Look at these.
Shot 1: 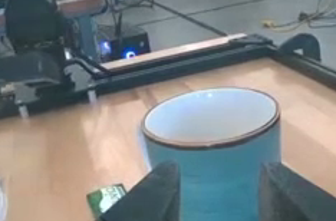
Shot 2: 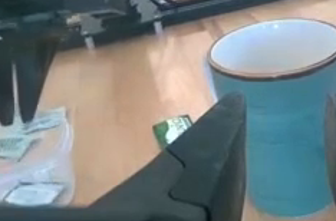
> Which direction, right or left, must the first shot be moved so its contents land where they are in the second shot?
Right.
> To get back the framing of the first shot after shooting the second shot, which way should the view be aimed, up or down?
Up.
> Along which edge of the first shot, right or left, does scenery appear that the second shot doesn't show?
Right.
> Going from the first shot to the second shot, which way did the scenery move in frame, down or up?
Up.
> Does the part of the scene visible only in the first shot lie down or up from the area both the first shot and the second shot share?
Up.
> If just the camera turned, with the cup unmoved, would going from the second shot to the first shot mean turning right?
Yes.
